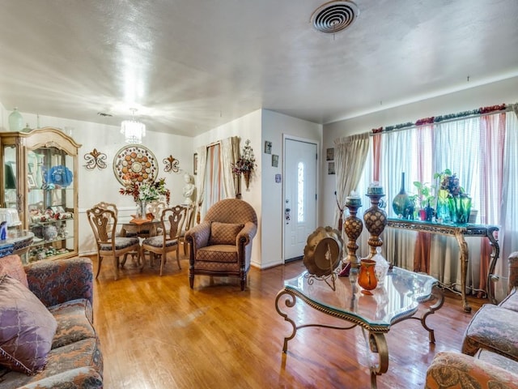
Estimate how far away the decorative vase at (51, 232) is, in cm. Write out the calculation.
Edges: (50, 224), (50, 241)
True size ≈ 25.4 cm
Apparent size = 241 - 224 = 17 px
Focal length ≈ 250 px
Depth = focal length * true size / apparent size = 250 * 25.4 / 17 = 373.5 cm
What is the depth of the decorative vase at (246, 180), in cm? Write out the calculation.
Edges: (243, 169), (248, 190)
True size ≈ 34.7 cm
Apparent size = sqrt((248 - 243)^2 + (190 - 169)^2) = 22 px
Depth = focal length * true size / apparent size = 250 * 34.7 / 22 = 394.3 cm
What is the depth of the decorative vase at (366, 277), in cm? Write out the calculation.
Edges: (367, 259), (367, 295)
True size ≈ 25.6 cm
Apparent size = 295 - 259 = 36 px
Depth = focal length * true size / apparent size = 250 * 25.6 / 36 = 177.8 cm
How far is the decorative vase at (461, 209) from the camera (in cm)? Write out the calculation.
Edges: (459, 195), (460, 224)
True size ≈ 32.7 cm
Apparent size = sqrt((460 - 459)^2 + (224 - 195)^2) = 29 px
Depth = focal length * true size / apparent size = 250 * 32.7 / 29 = 281.9 cm
